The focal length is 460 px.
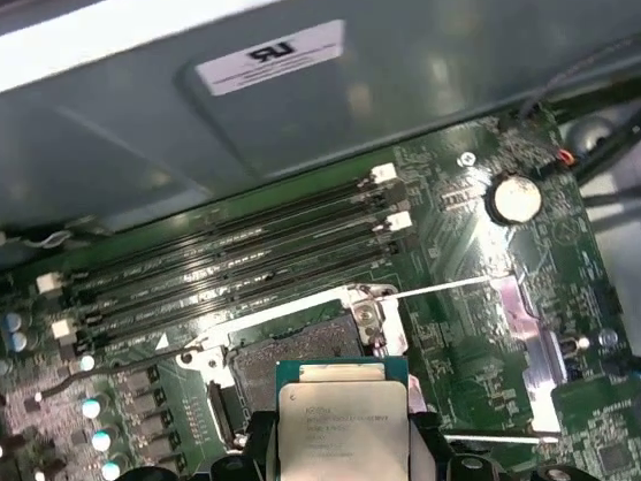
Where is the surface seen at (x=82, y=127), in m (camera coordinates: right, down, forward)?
(-0.051, -0.024, 0.097)

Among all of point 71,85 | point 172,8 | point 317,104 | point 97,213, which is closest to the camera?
point 172,8

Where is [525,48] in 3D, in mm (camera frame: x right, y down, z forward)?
(63, -59, 142)

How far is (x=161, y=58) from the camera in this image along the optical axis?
0.261ft

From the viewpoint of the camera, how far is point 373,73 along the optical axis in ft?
0.397

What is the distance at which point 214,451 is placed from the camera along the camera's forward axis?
0.200m

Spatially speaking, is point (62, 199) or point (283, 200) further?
point (283, 200)

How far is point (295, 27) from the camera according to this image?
86 mm

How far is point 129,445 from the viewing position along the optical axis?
20.0 cm

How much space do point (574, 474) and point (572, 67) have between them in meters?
0.138

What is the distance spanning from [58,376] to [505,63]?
22.2cm

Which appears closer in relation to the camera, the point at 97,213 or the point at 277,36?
the point at 277,36

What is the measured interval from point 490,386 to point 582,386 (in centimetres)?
4.1

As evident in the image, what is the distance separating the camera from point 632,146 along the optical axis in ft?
0.698

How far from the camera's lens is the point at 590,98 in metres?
0.220

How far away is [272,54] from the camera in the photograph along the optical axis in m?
0.093

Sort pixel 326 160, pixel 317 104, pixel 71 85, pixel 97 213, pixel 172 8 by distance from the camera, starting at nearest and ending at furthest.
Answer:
pixel 172 8 → pixel 71 85 → pixel 317 104 → pixel 97 213 → pixel 326 160

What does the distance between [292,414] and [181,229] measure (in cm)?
9.9

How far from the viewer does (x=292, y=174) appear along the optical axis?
0.668 ft

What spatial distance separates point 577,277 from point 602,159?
0.058 metres

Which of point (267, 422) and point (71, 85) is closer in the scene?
point (71, 85)

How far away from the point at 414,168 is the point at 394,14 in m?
0.117

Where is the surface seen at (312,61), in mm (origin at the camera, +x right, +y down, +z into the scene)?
(-2, -40, 103)
